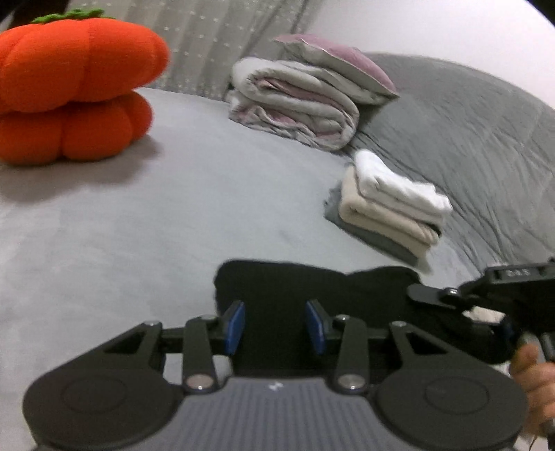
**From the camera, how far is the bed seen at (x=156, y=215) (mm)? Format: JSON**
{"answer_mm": 284}

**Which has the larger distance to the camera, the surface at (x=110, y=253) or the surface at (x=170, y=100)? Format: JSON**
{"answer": "surface at (x=170, y=100)"}

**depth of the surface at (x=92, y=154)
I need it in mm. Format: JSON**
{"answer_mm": 307}

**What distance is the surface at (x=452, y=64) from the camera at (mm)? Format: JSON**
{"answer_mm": 706}

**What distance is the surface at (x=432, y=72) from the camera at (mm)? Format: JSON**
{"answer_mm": 787}

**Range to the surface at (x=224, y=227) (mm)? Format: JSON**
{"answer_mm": 320}

